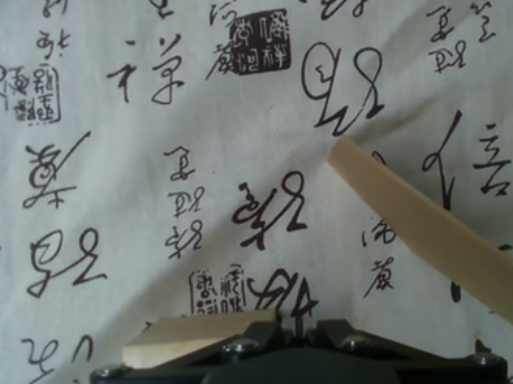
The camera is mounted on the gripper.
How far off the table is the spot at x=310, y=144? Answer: Measured up from the table, the spot at x=310, y=144 is at 0.0 cm.
